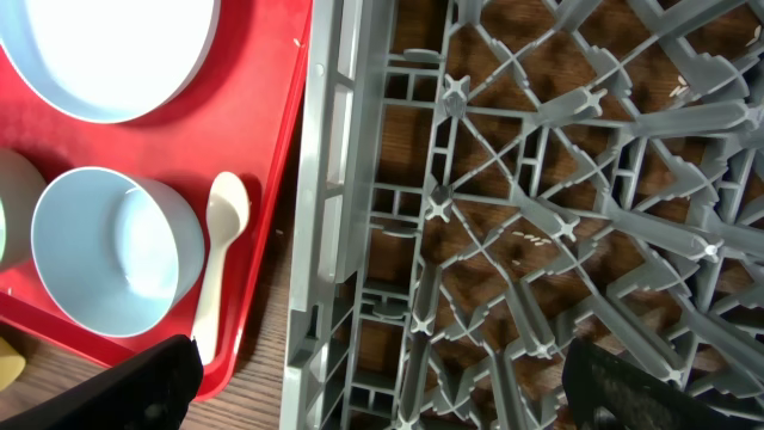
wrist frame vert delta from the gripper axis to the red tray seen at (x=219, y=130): 0.010 m up
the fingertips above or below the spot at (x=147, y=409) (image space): Above
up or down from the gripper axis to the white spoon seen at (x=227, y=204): Down
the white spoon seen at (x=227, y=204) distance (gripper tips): 0.215 m
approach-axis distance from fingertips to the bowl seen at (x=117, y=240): 0.197 m
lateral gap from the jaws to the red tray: 0.116 m to the left
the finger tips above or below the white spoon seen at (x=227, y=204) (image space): Below
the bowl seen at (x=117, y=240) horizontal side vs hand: Left
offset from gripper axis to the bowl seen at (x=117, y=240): 0.210 m to the left; 0.076 m down
